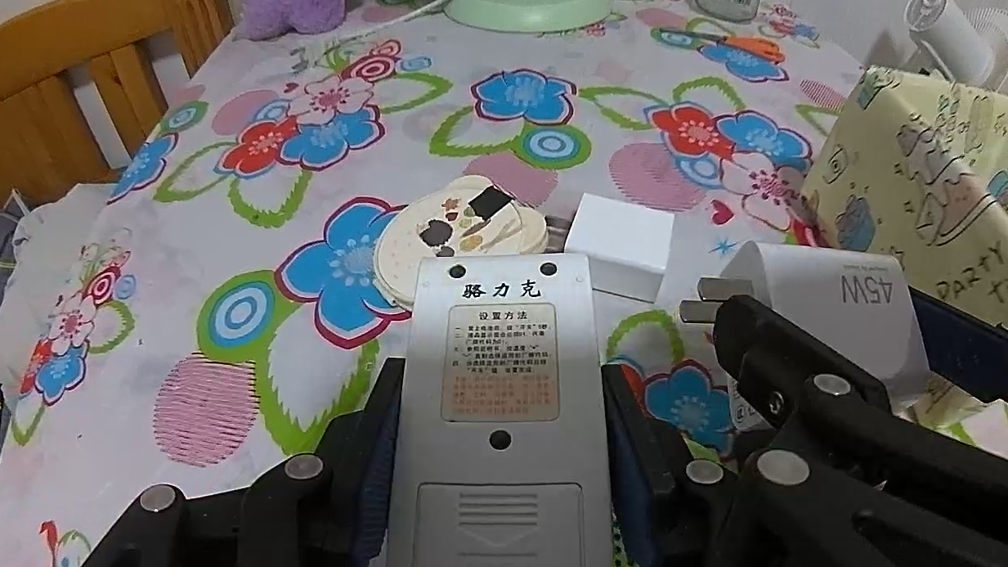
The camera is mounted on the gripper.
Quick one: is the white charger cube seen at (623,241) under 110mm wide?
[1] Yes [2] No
1

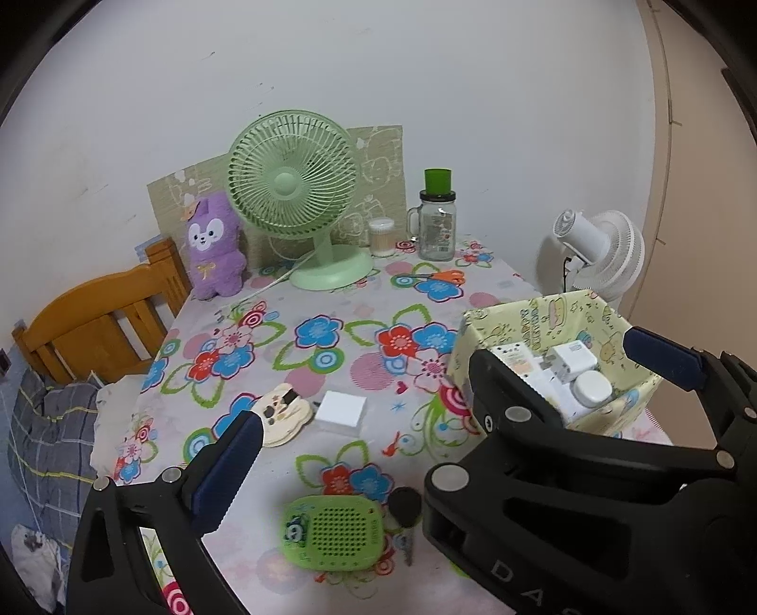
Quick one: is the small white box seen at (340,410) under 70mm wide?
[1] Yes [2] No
1

